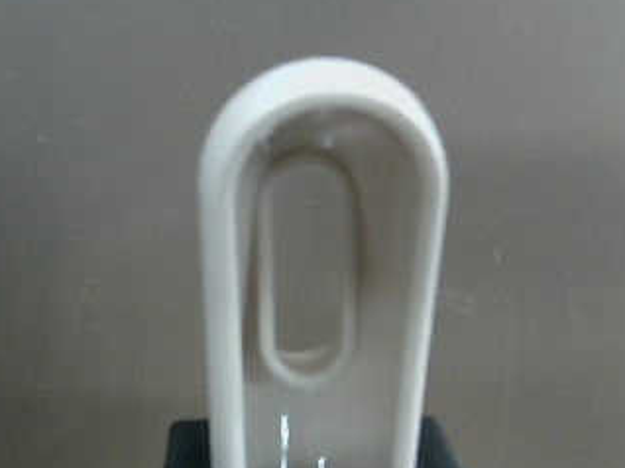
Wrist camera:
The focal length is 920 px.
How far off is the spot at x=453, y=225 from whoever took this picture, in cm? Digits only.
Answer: 21.5
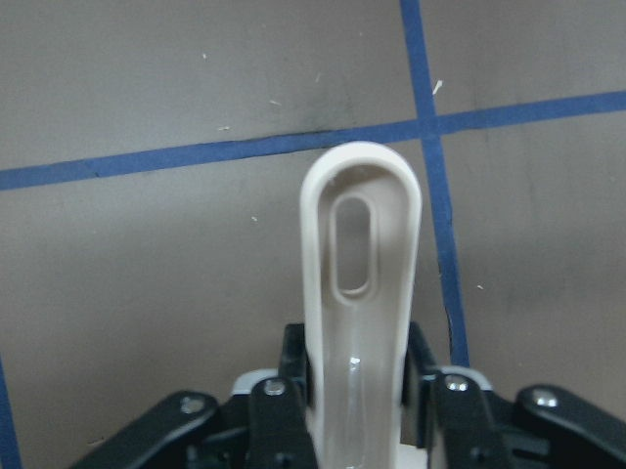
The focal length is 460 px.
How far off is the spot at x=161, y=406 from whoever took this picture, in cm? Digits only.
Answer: 10.3
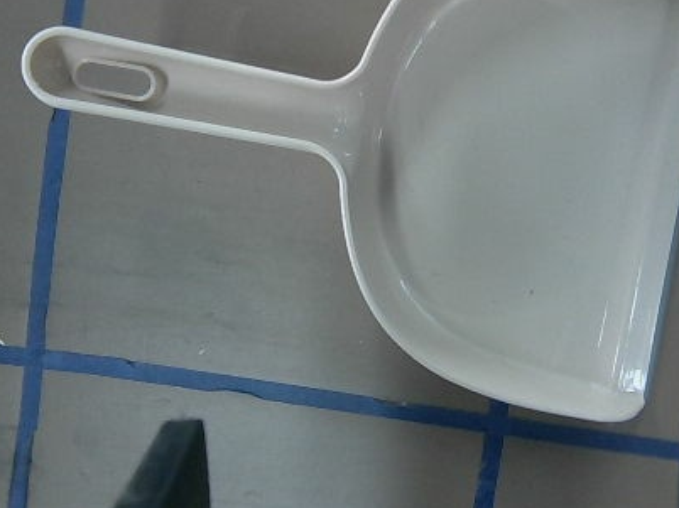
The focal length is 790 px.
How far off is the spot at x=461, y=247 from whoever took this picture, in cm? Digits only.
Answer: 39.2
